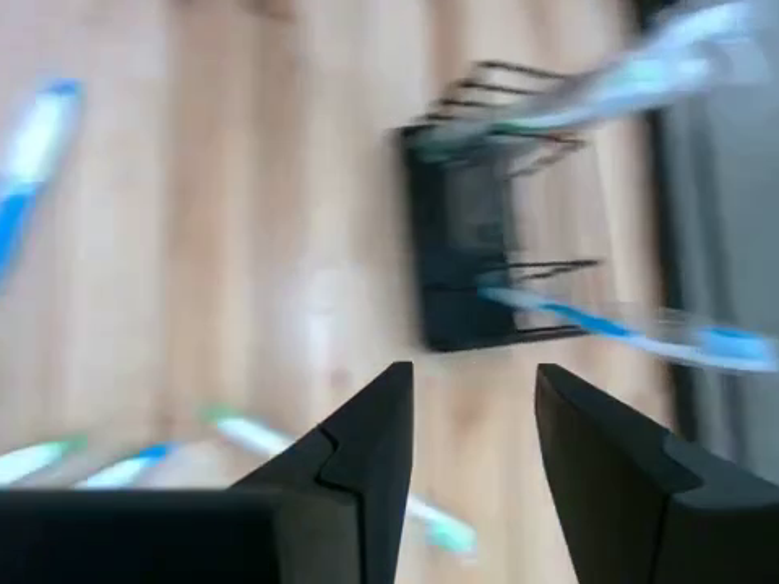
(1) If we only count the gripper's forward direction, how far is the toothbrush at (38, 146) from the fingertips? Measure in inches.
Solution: Approximately 7 in
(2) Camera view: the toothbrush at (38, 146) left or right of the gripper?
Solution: Left
